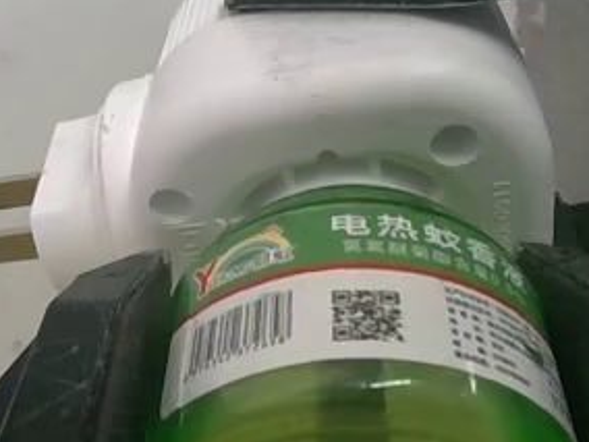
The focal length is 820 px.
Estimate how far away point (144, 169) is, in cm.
9.6
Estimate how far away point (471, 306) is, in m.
0.07
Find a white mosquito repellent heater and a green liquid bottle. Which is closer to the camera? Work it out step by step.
White mosquito repellent heater: pixel (341, 142), depth ~ 9.1 cm
Green liquid bottle: pixel (361, 434), depth ~ 6.7 cm
Compare the depths: 6.7 < 9.1
Answer: green liquid bottle
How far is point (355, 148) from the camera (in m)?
0.09
